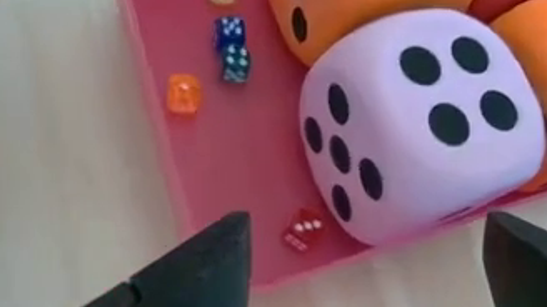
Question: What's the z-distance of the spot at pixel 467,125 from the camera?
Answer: Approximately 19.9 cm

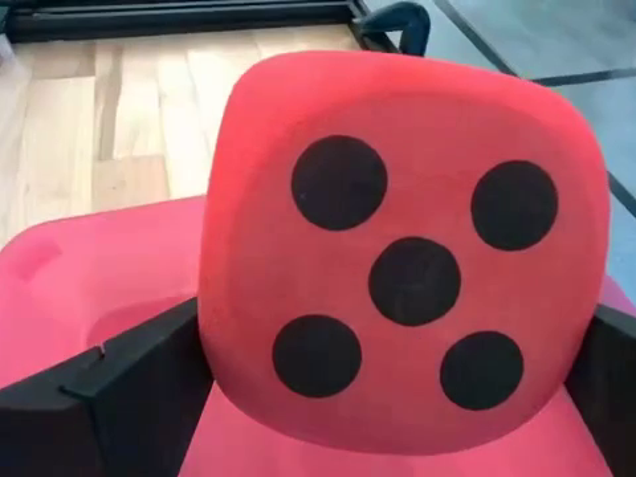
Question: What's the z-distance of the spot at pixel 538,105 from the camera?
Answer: Approximately 7.6 cm

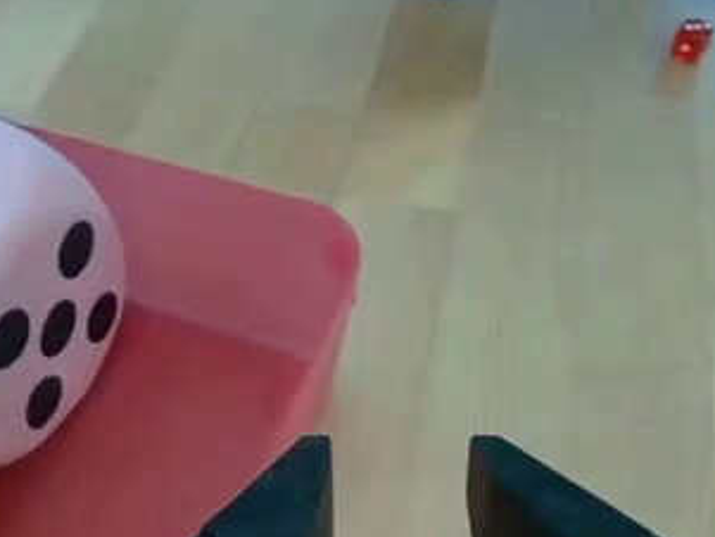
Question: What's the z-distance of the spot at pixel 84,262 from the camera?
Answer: Approximately 22.4 cm

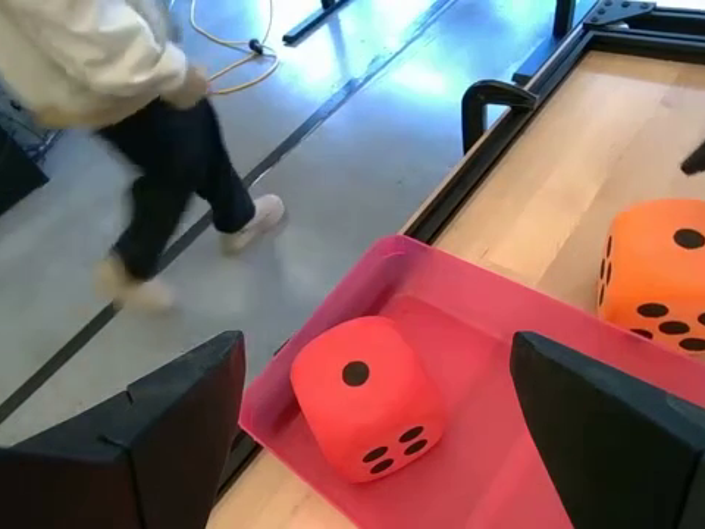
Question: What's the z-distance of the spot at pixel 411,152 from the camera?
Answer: Approximately 196.8 cm

